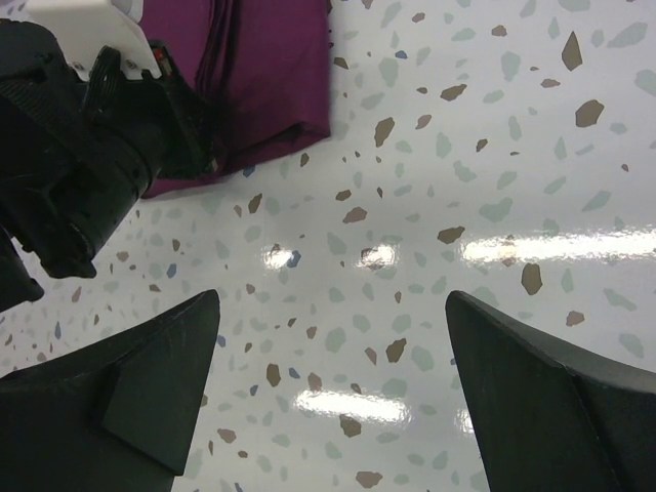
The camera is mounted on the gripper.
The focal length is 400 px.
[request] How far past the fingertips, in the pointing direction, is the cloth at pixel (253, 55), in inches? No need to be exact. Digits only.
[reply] 11
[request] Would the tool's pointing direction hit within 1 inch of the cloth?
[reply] no
